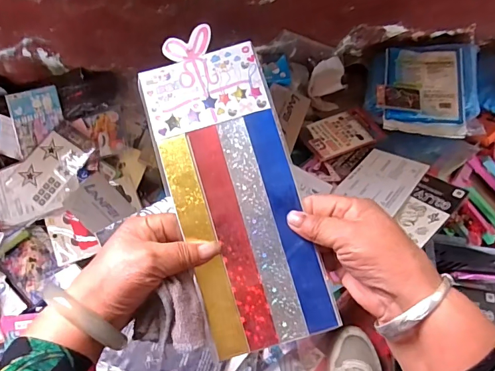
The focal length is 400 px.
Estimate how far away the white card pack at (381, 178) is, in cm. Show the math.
Opposite edges: (333, 192), (429, 166)
Real size ≈ 18.4 cm
Apparent size = √((429 - 333)² + (192 - 166)²) = 99 px
Depth = focal length · real size / apparent size = 400 · 18.4 / 99 = 74.3 cm
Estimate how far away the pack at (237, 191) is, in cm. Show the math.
Opposite edges: (192, 30), (288, 342)
Real size ≈ 27.5 cm
Apparent size = √((288 - 192)² + (342 - 30)²) = 326 px
Depth = focal length · real size / apparent size = 400 · 27.5 / 326 = 33.7 cm
